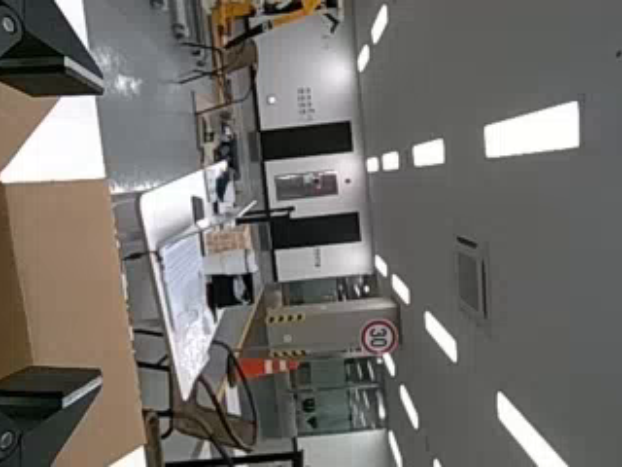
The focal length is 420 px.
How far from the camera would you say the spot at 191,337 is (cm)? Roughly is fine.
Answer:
Close to 125 cm.
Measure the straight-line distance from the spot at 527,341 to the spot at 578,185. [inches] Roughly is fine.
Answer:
Looks like 55 in.
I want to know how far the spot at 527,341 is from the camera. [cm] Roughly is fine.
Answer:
I'd estimate 333 cm.
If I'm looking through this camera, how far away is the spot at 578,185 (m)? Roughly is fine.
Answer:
It's 2.53 m away.
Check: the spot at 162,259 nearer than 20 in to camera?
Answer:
No
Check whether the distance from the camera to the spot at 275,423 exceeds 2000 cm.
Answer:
No
